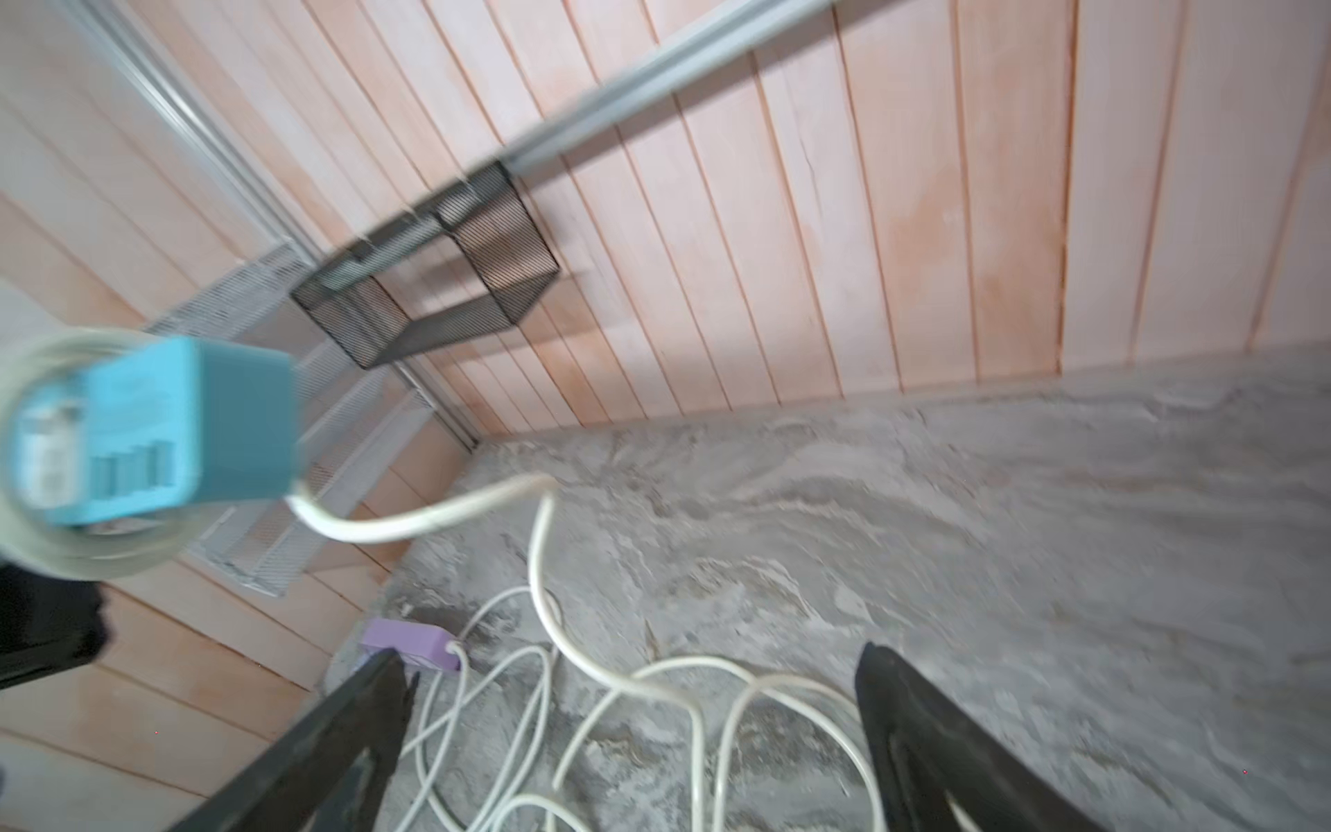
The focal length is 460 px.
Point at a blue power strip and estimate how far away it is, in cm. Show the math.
Position in the image: (168, 426)
Edge pixels: (141, 349), (164, 508)
Span in pixels = √((164 - 141)² + (508 - 349)²) = 161 px
Physical span ≈ 4.7 cm
Depth = focal length · physical span / span in pixels = 460 · 4.7 / 161 = 13.4 cm
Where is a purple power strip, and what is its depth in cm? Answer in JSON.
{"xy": [418, 639], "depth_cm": 53.9}
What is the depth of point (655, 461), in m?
0.642
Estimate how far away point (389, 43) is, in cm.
50.5
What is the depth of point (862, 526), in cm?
43.5
